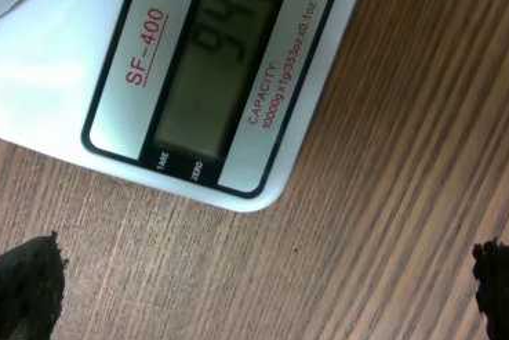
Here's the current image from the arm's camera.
- gripper centering move for the display: Left by 1 inch / up by 1 inch.
- gripper move toward the scale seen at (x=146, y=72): Left by 1 inch / up by 1 inch / forward by 2 inches.
- the display approach depth from the gripper tips: 2 inches.
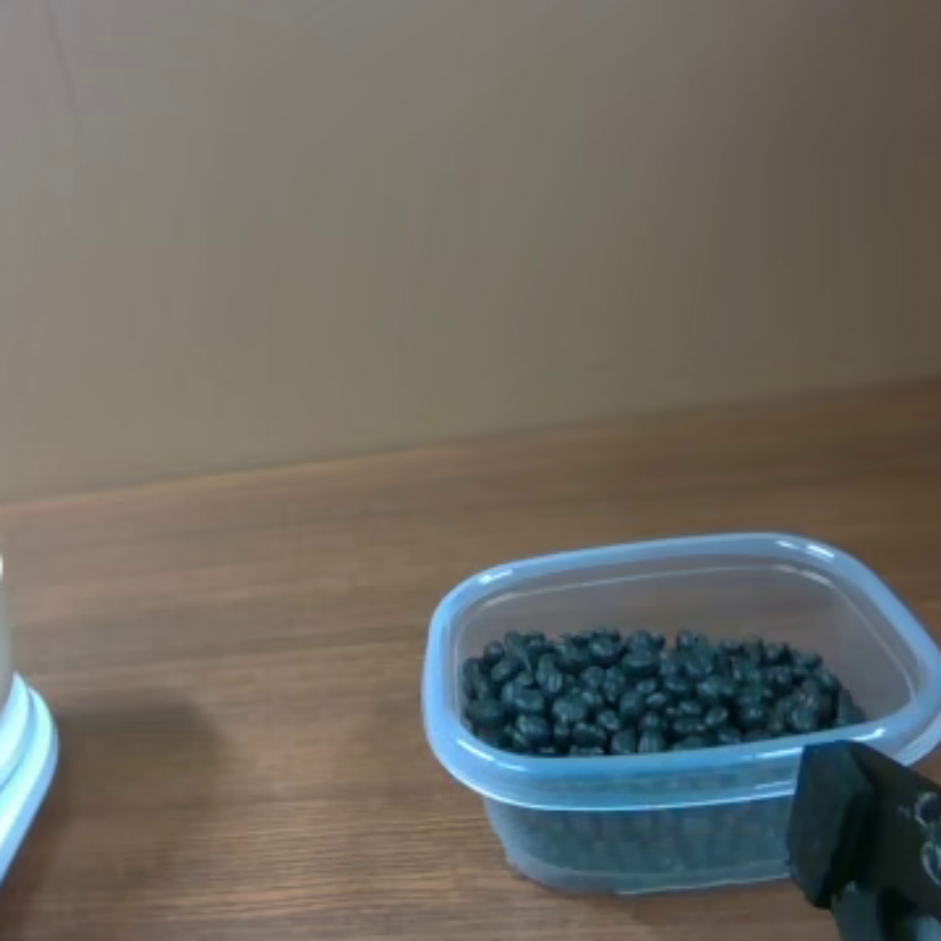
- gripper centering move for the bowl seen at (x=662, y=822): Right by 3 inches / down by 5 inches.
- the bowl seen at (x=662, y=822) approach depth from the gripper tips: 5 inches.
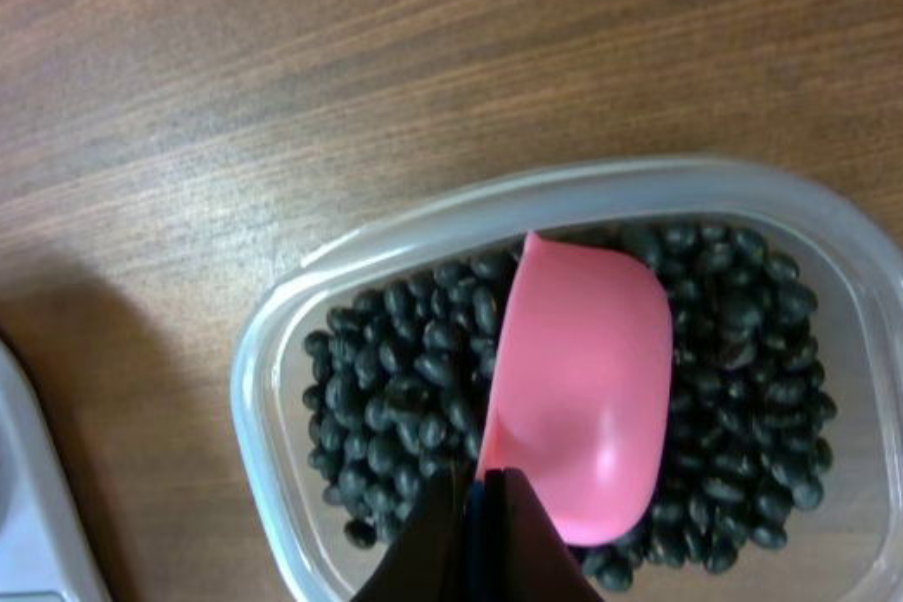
- gripper centering move for the scale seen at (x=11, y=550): Left by 9 inches / down by 6 inches.
- the bowl seen at (x=857, y=547) approach depth from the gripper tips: 2 inches.
